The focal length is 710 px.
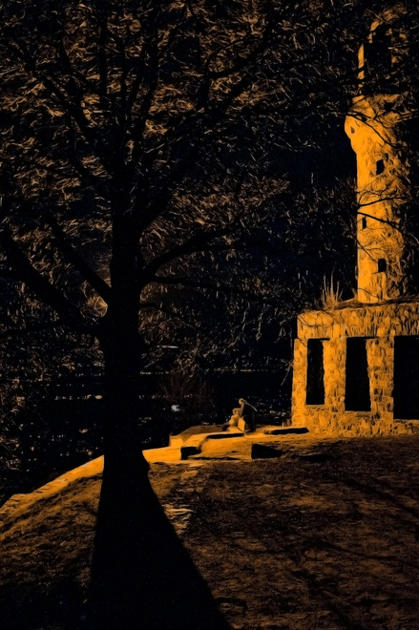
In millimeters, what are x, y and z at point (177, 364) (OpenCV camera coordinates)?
(-482, 740, 10916)

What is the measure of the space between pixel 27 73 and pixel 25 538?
4.95 m

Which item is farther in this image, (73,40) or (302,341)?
(302,341)

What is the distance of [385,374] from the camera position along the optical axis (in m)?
15.7

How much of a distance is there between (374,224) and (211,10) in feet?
28.5

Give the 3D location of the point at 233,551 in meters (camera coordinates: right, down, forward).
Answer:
(0.23, 2.18, 6.69)

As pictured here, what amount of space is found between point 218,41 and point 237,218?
6.33ft

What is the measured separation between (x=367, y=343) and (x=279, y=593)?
10879mm

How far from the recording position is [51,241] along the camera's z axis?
8.45m

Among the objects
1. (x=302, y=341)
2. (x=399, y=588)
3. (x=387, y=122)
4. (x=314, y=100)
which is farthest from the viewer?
(x=302, y=341)

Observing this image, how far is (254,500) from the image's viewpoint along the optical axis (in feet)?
26.8

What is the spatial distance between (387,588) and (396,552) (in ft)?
2.24

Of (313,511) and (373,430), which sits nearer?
(313,511)

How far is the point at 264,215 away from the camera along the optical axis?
318 inches

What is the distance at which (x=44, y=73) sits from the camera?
7.28 metres

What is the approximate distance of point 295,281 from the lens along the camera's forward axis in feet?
28.9

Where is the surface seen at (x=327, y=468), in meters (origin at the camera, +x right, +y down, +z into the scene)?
(1.59, 2.04, 9.53)

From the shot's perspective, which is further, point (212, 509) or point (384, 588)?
point (212, 509)

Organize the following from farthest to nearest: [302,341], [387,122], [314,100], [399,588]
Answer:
1. [302,341]
2. [387,122]
3. [314,100]
4. [399,588]

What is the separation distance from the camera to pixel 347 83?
7.42m

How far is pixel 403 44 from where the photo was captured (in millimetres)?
7566

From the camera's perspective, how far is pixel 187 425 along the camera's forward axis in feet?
113

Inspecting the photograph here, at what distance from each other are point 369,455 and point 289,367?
966 cm
